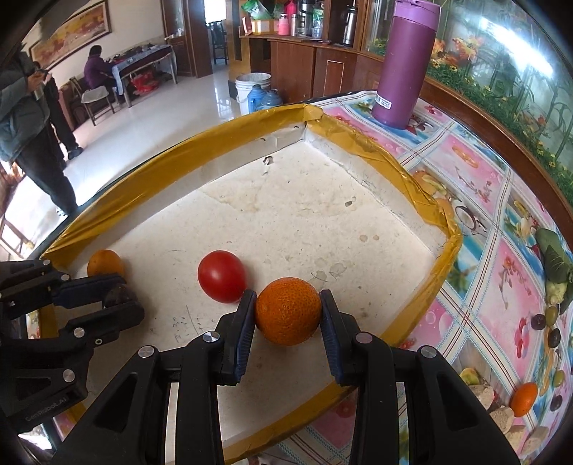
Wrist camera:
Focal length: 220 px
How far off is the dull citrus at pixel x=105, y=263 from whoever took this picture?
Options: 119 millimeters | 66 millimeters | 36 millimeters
119 millimeters

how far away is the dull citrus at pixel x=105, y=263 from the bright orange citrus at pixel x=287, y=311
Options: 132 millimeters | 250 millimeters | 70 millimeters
132 millimeters

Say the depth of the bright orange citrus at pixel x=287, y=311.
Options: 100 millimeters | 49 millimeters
100 millimeters

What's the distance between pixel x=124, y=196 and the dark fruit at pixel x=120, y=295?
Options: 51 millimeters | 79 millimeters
79 millimeters

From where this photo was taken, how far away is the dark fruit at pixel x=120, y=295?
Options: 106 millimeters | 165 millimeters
106 millimeters

